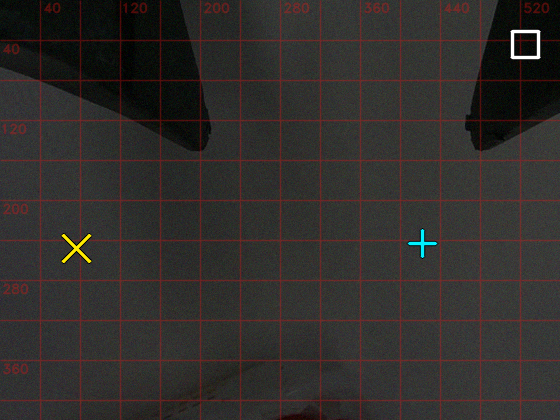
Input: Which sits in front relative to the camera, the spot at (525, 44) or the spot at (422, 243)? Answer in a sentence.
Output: The spot at (525, 44) is nearer.
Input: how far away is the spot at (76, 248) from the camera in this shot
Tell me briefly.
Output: Estimated at 0.344m.
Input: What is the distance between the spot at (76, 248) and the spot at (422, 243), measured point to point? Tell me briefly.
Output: roughly 0.269m
